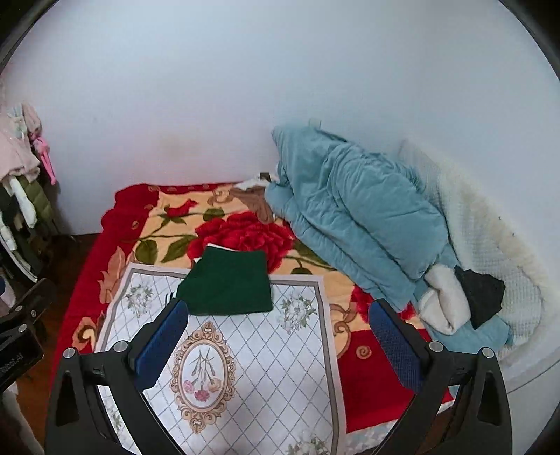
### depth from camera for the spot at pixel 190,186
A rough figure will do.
~1.24 m

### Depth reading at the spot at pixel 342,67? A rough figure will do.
~0.88 m

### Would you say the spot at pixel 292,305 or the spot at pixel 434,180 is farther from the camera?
The spot at pixel 434,180

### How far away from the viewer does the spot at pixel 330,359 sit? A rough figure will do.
~0.62 m

